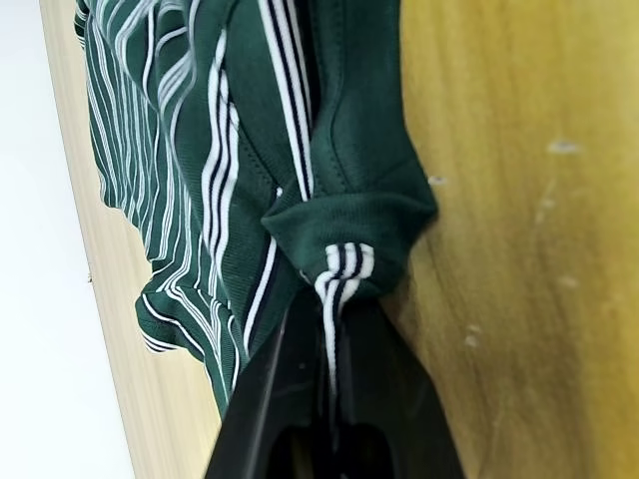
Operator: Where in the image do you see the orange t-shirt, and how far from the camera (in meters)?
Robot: I can't see the orange t-shirt here.
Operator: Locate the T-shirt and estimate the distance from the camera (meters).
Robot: (x=339, y=250), 0.072 m
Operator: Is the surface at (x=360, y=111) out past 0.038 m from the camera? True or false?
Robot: True
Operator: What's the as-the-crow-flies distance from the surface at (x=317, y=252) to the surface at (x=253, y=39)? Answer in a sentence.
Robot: The straight-line distance between the surface at (x=317, y=252) and the surface at (x=253, y=39) is 0.057 m.
